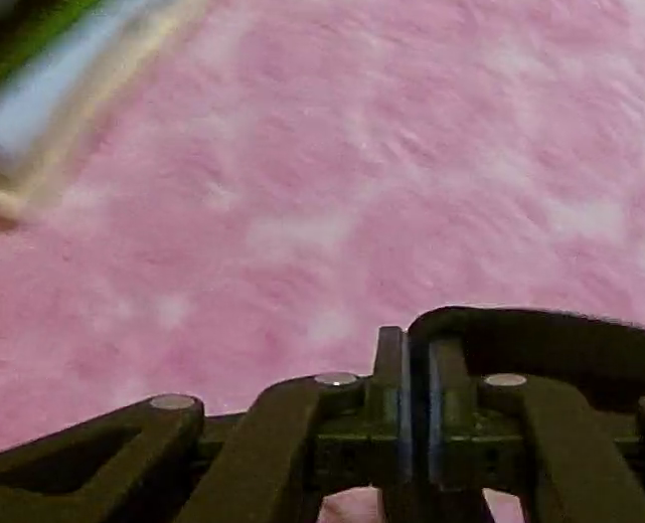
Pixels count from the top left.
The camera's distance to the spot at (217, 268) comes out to 0.511 m.
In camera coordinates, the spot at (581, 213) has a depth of 0.492 m.
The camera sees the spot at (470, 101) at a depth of 0.565 m.
